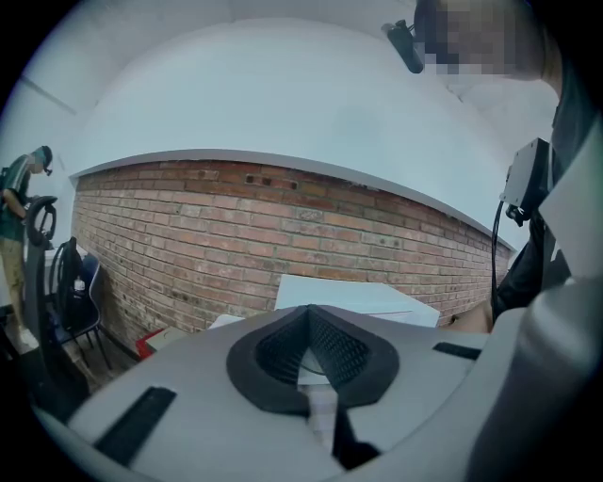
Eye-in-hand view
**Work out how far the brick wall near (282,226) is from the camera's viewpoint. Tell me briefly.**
Estimated at 59.0 centimetres.

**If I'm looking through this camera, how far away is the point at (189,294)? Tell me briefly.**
About 55.1 centimetres.

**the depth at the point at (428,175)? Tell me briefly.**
Somewhere near 51.4 centimetres.

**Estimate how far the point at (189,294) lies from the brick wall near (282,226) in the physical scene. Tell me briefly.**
Somewhere around 55.8 centimetres.

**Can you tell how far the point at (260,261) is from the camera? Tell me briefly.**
Estimated at 58.1 centimetres.

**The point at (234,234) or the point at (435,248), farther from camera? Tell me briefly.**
Looks like the point at (435,248).

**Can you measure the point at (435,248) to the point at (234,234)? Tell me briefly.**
Roughly 110.2 centimetres.

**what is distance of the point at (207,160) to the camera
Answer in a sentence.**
The point at (207,160) sits about 55.8 centimetres away.

